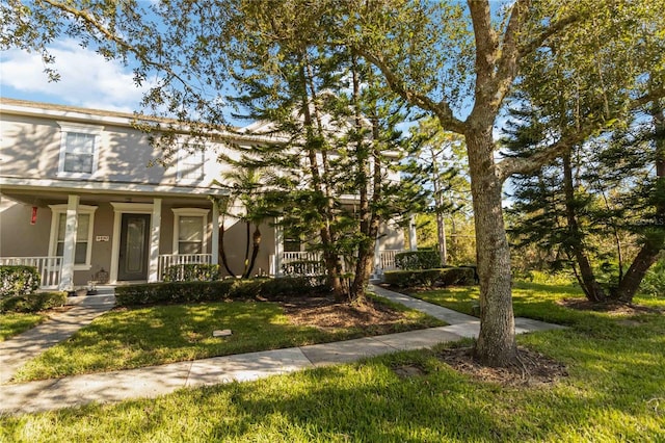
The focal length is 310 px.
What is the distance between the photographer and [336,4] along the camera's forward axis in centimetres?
478

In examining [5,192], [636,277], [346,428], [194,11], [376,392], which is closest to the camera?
[346,428]

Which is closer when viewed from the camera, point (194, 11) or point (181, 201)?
point (194, 11)

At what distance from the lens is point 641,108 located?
22.8 ft

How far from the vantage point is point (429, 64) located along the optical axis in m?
5.08

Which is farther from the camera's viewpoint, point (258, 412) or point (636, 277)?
point (636, 277)

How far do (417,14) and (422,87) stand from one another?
109 centimetres

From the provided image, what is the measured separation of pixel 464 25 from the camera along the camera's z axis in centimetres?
531

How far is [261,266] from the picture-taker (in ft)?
39.6

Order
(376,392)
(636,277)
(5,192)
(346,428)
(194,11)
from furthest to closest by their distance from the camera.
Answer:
(5,192)
(636,277)
(194,11)
(376,392)
(346,428)

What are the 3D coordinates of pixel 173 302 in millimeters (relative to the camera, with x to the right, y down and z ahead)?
(-4526, 2285, 8781)

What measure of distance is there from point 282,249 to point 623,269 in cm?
1089

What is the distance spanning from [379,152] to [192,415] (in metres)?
6.46

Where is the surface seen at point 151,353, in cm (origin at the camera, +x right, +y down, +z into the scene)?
(-279, 202, 476)

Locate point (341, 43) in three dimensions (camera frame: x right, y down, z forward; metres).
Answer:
(0.13, -2.63, 4.56)

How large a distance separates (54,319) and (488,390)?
8.80 m

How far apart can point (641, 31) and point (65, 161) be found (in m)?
14.1

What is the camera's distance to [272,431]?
263 cm

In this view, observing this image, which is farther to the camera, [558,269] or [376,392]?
[558,269]

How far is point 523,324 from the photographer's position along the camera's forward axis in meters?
6.38

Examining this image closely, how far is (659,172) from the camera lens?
7332 millimetres

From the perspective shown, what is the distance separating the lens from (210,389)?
3.47 meters

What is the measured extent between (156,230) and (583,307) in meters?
11.9
